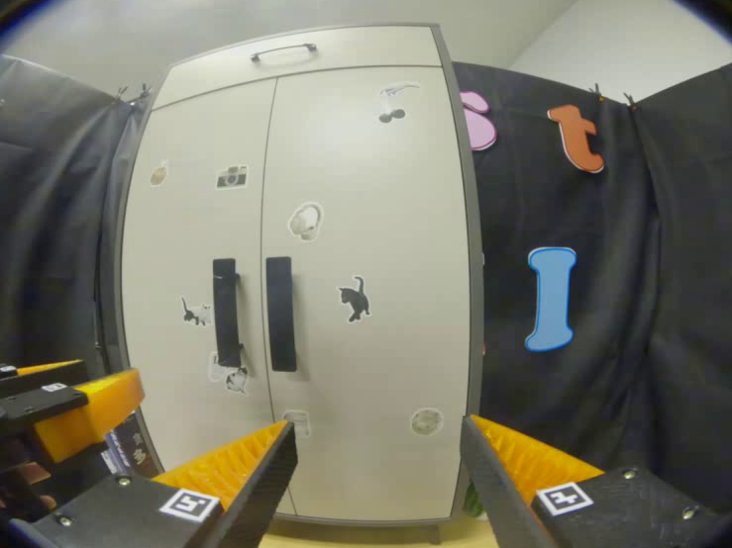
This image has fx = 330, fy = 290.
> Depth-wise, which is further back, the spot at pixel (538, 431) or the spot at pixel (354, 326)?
the spot at pixel (538, 431)
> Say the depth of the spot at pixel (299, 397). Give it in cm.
35.5 cm
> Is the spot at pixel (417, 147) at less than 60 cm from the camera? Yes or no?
yes
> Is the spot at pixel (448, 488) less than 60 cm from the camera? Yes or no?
yes
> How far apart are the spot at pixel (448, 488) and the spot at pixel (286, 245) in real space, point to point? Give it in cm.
42.6 cm
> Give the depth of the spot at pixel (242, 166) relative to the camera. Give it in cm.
37.7 cm
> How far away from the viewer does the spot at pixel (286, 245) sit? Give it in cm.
36.7 cm
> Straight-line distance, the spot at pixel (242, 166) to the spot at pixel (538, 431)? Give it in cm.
95.5 cm
